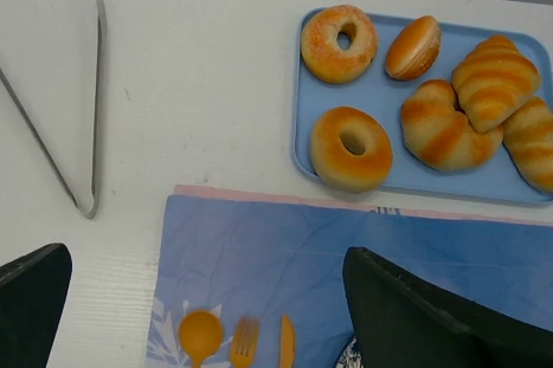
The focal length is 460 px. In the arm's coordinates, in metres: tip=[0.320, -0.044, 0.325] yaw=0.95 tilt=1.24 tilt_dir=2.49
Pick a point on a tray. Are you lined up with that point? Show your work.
Tray: pixel (417, 187)
Spot straight below the gripper: (192, 333)
Error right in the image ≈ 0.236 m
Error up in the image ≈ 0.151 m
Image right, in the arm's axes = (cos(yaw), sin(yaw)) = (cos(0.95), sin(0.95)) = (0.582, 0.813)
Image up, in the arm's axes = (-sin(yaw), cos(yaw)) = (-0.813, 0.582)
Move = error right × image right + error up × image up = 0.236 × (0.582, 0.813) + 0.151 × (-0.813, 0.582) = (0.015, 0.280) m
Goal = tip + move = (0.320, -0.044) + (0.015, 0.280) = (0.335, 0.236) m
Length of the move = √(0.015² + 0.280²) = 0.280 m
Lined up (within 0.02 m)? 0.280 ≥ 0.02, so no
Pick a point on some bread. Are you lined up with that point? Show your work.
Bread: pixel (351, 148)
Spot straight below the gripper: (192, 333)
Error right in the image ≈ 0.158 m
Error up in the image ≈ 0.183 m
Image right, in the arm's axes = (cos(yaw), sin(yaw)) = (cos(0.95), sin(0.95)) = (0.582, 0.813)
Image up, in the arm's axes = (-sin(yaw), cos(yaw)) = (-0.813, 0.582)
Move = error right × image right + error up × image up = 0.158 × (0.582, 0.813) + 0.183 × (-0.813, 0.582) = (-0.057, 0.235) m
Goal = tip + move = (0.320, -0.044) + (-0.057, 0.235) = (0.263, 0.191) m
Length of the move = √((-0.057)² + 0.235²) = 0.242 m
Lined up (within 0.02 m)? 0.242 ≥ 0.02, so no
